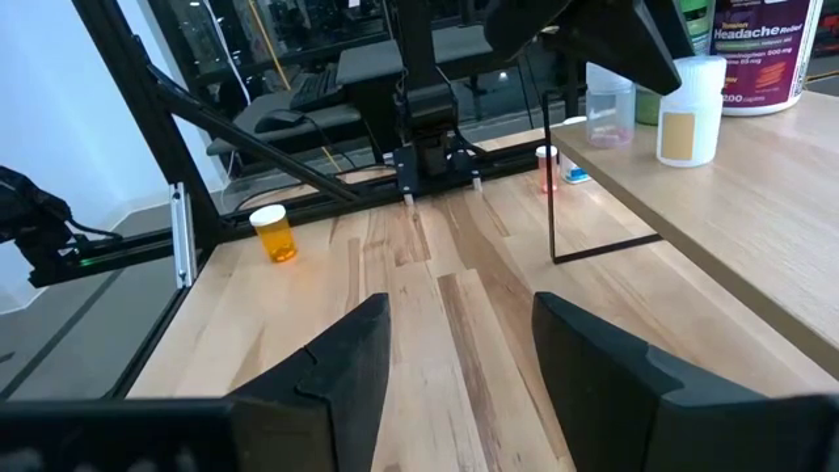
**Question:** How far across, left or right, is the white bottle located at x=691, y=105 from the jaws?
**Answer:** The TCP must translate sideways to align with the white bottle located at x=691, y=105, by 14.4 cm to the right.

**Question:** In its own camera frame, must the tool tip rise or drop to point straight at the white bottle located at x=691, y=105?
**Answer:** Going by the hand-eye camera, the hand must shift toward the white bottle located at x=691, y=105 up.

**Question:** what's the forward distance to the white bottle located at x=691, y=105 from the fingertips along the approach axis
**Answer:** For the fingertips to be even with the white bottle located at x=691, y=105, the arm must advance 16.4 cm.

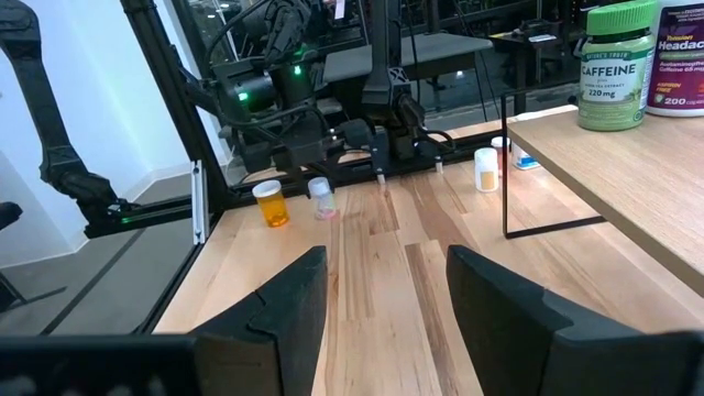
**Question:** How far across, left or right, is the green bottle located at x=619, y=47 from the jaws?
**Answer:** The TCP must translate sideways to align with the green bottle located at x=619, y=47, by 19.6 cm to the right.

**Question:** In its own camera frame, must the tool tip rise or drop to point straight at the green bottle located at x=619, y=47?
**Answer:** Going by the hand-eye camera, the hand must shift toward the green bottle located at x=619, y=47 up.

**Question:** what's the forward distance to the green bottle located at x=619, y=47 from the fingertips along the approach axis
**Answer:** For the fingertips to be even with the green bottle located at x=619, y=47, the arm must advance 21.0 cm.

